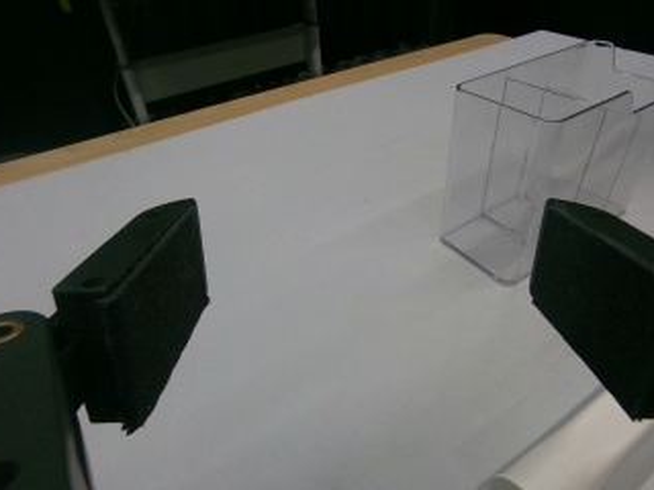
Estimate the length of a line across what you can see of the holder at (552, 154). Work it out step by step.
Actual size ≈ 16.3 cm
Edge pixels: (482, 270), (592, 41)
Apparent size = √((592 − 482)² + (270 − 41)²) = 254 px
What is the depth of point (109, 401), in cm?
7.2
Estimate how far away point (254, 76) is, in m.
1.907
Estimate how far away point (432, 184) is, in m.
0.352
